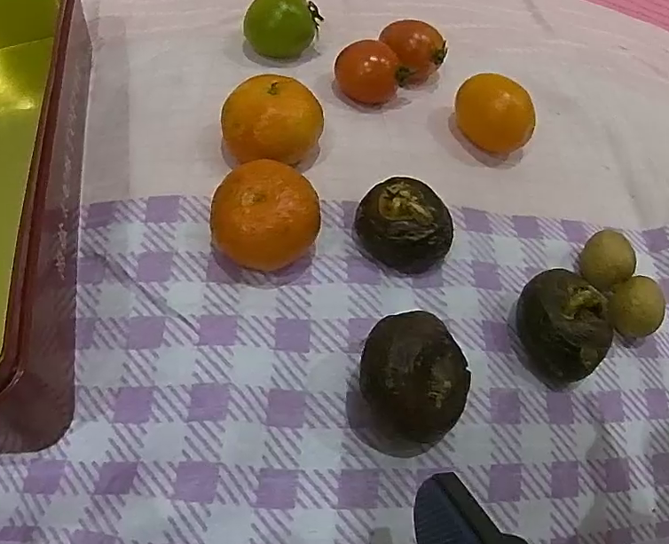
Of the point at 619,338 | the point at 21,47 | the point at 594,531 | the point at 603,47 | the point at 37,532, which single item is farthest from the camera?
the point at 603,47

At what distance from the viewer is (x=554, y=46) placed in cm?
32.3

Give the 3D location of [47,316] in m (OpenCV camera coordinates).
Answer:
(-0.082, 0.012, 0.142)

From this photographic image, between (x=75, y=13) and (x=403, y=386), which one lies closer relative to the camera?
(x=403, y=386)

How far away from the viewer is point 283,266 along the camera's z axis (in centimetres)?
20.1

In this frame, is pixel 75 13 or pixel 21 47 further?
pixel 21 47

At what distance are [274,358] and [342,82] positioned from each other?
0.457 feet

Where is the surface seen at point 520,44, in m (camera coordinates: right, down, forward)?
(0.124, -0.143, 0.314)

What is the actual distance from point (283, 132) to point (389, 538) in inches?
5.95

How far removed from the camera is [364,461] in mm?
167

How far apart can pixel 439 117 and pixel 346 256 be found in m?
0.100

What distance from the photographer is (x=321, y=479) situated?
0.162 m

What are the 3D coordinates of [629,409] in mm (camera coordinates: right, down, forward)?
(119, 49, 189)

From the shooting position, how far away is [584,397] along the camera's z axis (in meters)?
0.189

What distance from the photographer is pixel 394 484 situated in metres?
0.164

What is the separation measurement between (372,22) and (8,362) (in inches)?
10.72

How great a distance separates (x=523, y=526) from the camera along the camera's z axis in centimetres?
15.9

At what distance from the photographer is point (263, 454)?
16.3cm

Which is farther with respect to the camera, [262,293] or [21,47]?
[21,47]

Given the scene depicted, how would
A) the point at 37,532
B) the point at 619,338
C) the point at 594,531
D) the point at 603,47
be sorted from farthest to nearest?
the point at 603,47, the point at 619,338, the point at 594,531, the point at 37,532

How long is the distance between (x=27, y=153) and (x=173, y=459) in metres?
0.158

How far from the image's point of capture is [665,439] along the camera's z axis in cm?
18.3

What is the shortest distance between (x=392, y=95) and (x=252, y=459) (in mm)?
177
